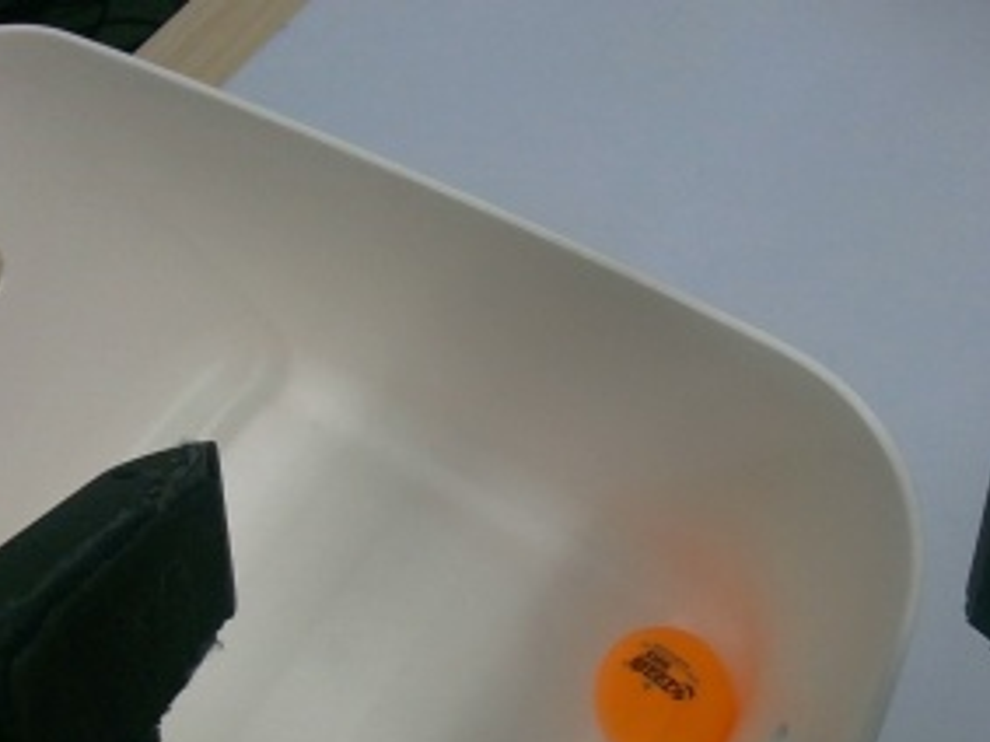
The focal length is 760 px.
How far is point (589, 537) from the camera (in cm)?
26.1
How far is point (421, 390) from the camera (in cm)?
26.0
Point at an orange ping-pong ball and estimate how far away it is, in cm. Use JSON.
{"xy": [662, 691], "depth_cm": 23.3}
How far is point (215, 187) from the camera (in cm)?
21.2
